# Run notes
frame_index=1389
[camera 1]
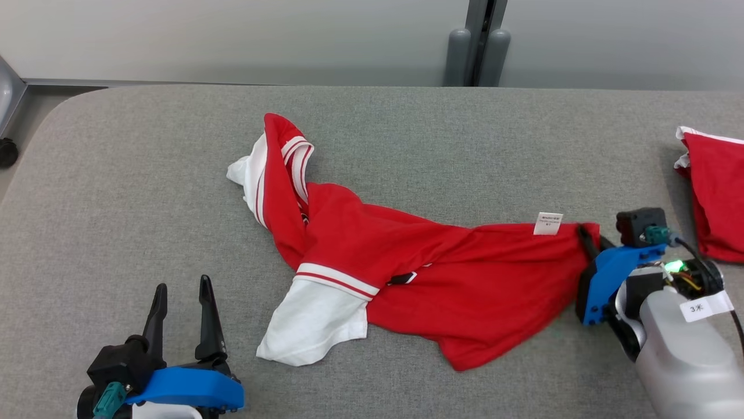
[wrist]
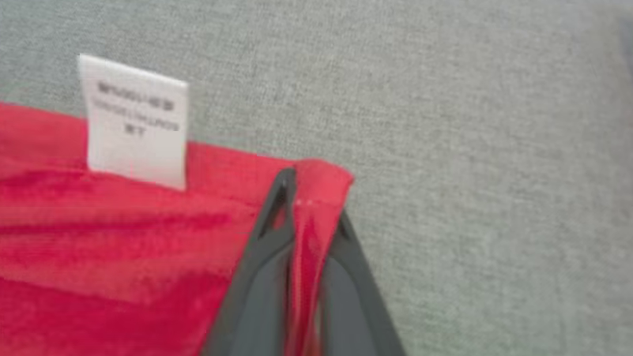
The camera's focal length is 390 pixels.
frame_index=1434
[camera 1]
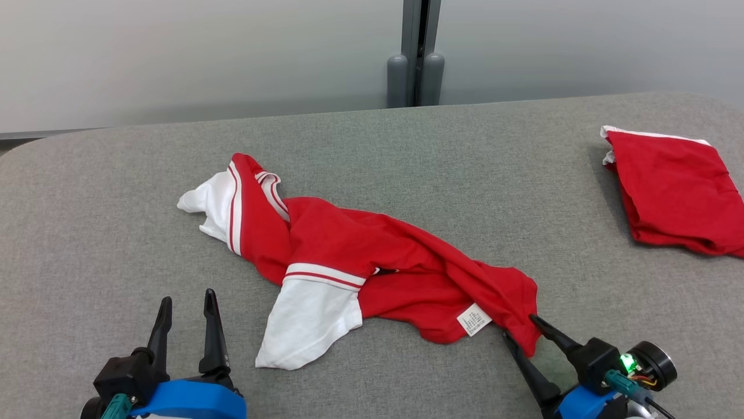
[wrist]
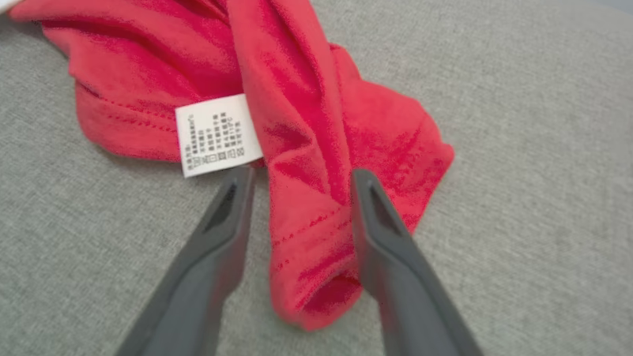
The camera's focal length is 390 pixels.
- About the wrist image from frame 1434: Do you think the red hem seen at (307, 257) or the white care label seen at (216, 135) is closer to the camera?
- the red hem
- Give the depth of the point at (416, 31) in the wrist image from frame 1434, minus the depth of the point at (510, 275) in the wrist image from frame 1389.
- 97 millimetres
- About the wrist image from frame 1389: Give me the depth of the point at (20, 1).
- approximately 147 millimetres
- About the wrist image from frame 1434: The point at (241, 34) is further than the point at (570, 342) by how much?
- approximately 22 millimetres
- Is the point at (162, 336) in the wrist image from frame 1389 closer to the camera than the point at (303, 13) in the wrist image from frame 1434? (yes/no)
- yes
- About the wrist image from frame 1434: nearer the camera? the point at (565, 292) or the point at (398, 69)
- the point at (565, 292)
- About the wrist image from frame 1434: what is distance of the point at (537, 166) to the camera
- approximately 160 millimetres
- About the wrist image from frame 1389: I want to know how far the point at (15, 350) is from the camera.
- approximately 90 millimetres
